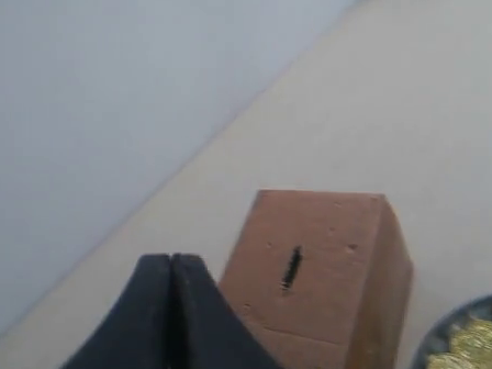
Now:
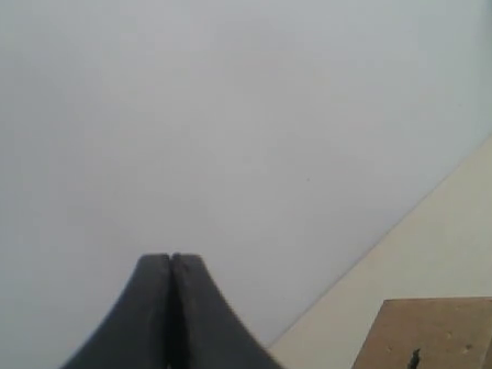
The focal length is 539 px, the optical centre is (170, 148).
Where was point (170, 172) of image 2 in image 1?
[19, 35]
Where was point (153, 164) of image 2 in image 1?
out of view
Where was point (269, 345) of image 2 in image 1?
[120, 225]
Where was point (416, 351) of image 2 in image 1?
[297, 248]
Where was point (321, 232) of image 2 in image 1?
[182, 111]
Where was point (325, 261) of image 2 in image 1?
[183, 141]
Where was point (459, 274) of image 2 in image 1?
[315, 158]
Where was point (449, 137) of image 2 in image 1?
[311, 17]
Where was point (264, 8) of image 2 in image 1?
out of view
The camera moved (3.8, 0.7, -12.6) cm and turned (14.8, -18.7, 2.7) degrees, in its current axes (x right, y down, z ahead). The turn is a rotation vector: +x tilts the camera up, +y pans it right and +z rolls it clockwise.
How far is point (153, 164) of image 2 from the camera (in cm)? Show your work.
Same point in image 1: out of view, so can't triangulate
Depth: about 79.6 cm
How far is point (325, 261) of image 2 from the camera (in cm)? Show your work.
Same point in image 1: (183, 141)
Lens distortion: small
Corrected for the turn = (183, 141) rotated by (-14.8, 18.7, -2.7) degrees = (375, 283)
Disparity in x = 375 - 325 = 50 px
Pixels from centre = 375 - 170 = 205 px
Depth = (focal length * move right - pixels from centre * move ahead) / disparity = (539 * 3.8 - 205 * (-12.6)) / 50 = (2048.2 - (-2583)) / 50 = 4631.2 / 50 = 92.6 cm
